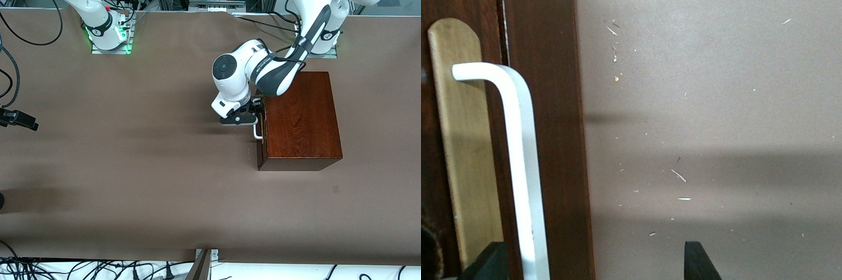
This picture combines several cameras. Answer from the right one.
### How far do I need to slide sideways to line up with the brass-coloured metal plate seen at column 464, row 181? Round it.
left: 0.06 m

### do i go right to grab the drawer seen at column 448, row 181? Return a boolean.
false

